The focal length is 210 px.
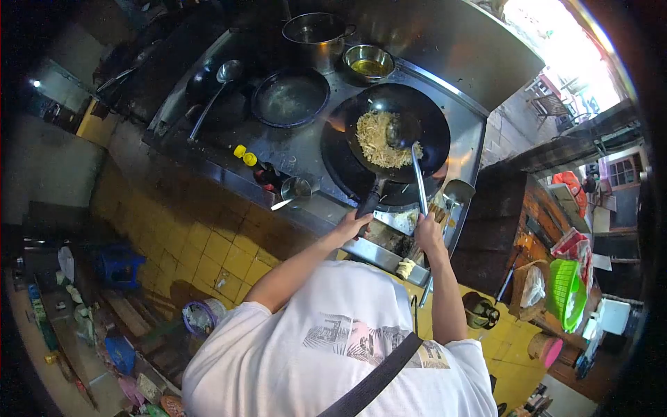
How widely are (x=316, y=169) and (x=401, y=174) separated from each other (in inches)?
11.43

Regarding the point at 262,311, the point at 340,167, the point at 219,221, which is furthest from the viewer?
the point at 219,221

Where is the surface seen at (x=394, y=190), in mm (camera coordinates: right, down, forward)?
(212, -94, 657)

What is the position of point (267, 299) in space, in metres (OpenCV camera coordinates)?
(-0.112, 0.148, 0.366)

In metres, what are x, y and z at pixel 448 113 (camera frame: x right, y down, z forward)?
(0.525, -0.463, 0.741)

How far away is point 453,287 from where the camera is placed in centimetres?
38.9

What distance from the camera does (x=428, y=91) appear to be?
2.431 ft

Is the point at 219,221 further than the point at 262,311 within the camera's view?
Yes

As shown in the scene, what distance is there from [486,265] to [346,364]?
0.829 meters

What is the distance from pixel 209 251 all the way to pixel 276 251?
22.30 inches

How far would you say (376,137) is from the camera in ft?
2.252

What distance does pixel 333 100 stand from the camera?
0.773 m

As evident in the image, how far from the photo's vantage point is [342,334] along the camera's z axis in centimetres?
21.6

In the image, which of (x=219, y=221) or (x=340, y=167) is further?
(x=219, y=221)

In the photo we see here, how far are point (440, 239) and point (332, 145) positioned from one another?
0.477 m

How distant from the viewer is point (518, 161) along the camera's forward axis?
62.9 cm

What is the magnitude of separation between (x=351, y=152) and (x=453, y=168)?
0.418 m

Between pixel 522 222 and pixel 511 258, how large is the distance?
6.16 inches

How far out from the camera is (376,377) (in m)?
0.164

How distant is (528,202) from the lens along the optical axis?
1.952 ft

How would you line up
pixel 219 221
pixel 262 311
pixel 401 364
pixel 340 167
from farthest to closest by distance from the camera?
pixel 219 221 → pixel 340 167 → pixel 262 311 → pixel 401 364

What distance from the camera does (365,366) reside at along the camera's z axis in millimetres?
175
